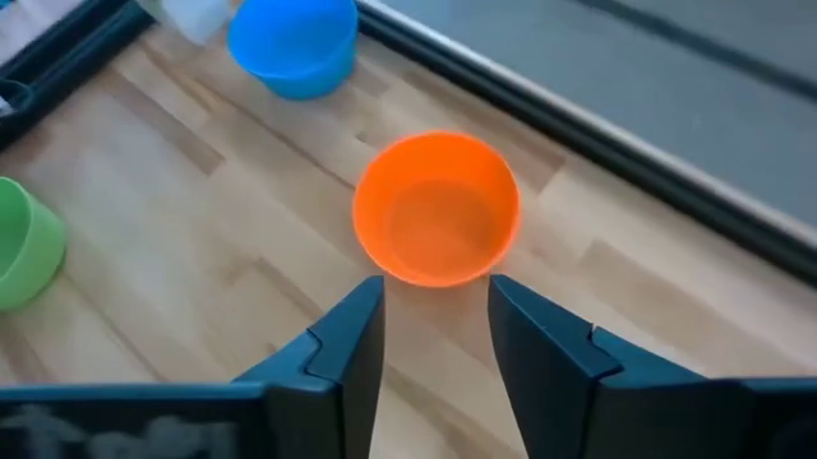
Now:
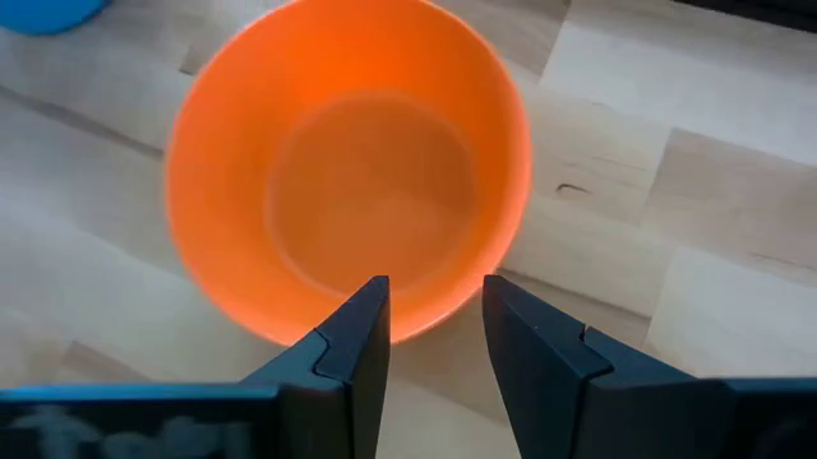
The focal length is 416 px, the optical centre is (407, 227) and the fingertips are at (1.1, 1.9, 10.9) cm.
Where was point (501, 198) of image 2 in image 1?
[500, 240]
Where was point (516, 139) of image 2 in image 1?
[513, 217]
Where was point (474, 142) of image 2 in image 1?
[495, 215]
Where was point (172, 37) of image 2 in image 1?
[355, 120]
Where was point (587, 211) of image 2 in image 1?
[543, 263]
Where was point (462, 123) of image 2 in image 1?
[492, 205]
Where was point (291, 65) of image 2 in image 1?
[421, 156]
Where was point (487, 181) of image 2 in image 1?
[496, 234]
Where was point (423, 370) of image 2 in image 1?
[437, 314]
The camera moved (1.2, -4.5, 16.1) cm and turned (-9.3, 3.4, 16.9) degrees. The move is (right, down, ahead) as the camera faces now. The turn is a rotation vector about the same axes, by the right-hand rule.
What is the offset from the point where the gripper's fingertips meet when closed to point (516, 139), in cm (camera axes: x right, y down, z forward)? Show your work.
Match in image 1: (513, 217)
Lens distortion: small
Without the rotation = (513, 217) rotated by (9.3, -3.4, -16.9) degrees = (472, 123)
Parallax in x = 472 − 516 = -44 px
Pixels from centre = 472 − 407 = 65 px
Depth = (focal length × move right − pixels from centre × move ahead) / parallax = (416 × 1.2 − 65 × 16.1) / (-44) = (499.2 − 1046.5) / (-44) = -547.3 / (-44) = 12.4 cm
Right of the camera = (x − centre x) × depth / focal length = (516 − 407) × 12.4 / 416 = 3.2 cm
Down from the camera = (y − centre y) × depth / focal length = (139 − 227) × 12.4 / 416 = -2.6 cm
From the fingertips = (right, down, depth) − fingertips = (3.2, -2.6, 12.4) − (1.1, 1.9, 10.9) = (2.1, -4.5, 1.5) cm
Would closing now pinch that exact spot? no
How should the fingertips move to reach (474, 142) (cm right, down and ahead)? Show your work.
Match in image 1: (495, 215)
Lens distortion: small, but the shift is too small to rely on once the turn is undone
Depth ≈ 16.6 cm
Right of the camera = (x − centre x) × depth / focal length = (474 − 407) × 16.6 / 416 = 2.7 cm
Down from the camera = (y − centre y) × depth / focal length = (142 − 227) × 16.6 / 416 = -3.4 cm
From the fingertips = (right, down, depth) − fingertips = (2.7, -3.4, 16.6) − (1.1, 1.9, 10.9) = (1.6, -5.3, 5.7) cm
Would closing now pinch that exact spot? no
